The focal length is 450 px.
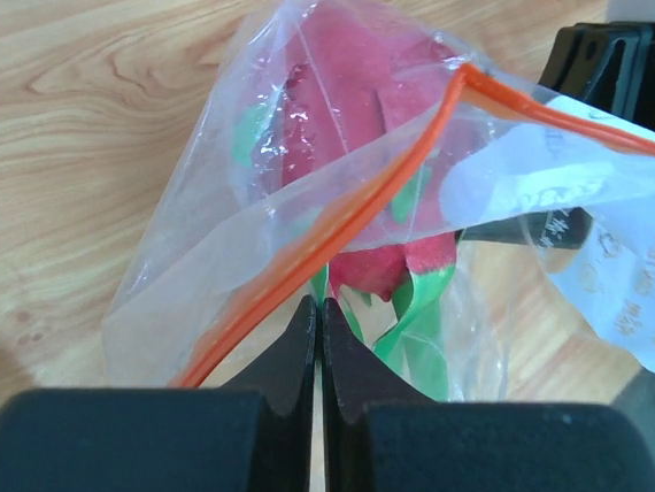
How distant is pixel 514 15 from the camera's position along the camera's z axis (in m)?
0.351

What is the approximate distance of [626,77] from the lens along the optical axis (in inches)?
7.44

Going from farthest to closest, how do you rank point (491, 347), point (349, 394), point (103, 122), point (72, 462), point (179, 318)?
1. point (491, 347)
2. point (103, 122)
3. point (179, 318)
4. point (349, 394)
5. point (72, 462)

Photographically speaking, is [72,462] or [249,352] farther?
[249,352]

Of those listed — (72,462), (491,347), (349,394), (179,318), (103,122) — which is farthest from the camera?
(491,347)

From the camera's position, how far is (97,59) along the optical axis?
0.743 ft

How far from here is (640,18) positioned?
0.645 ft

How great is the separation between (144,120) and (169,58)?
0.125 feet

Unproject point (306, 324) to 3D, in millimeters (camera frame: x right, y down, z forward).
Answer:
(-6, 21, 119)

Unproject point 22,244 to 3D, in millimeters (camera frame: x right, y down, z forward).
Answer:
(-143, -1, 206)

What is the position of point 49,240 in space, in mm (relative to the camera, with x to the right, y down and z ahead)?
(-133, -2, 211)

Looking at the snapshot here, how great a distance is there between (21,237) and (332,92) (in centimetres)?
15.9

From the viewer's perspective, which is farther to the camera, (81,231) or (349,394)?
(81,231)

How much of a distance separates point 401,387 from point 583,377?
1.111ft

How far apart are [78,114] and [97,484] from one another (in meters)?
0.235

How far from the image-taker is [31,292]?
0.206m

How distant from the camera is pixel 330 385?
0.080 meters

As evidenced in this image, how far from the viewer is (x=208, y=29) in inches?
9.90

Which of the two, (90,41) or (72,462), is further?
(90,41)

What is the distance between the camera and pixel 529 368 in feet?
1.067

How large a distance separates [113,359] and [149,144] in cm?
11.0

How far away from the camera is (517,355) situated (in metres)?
0.322
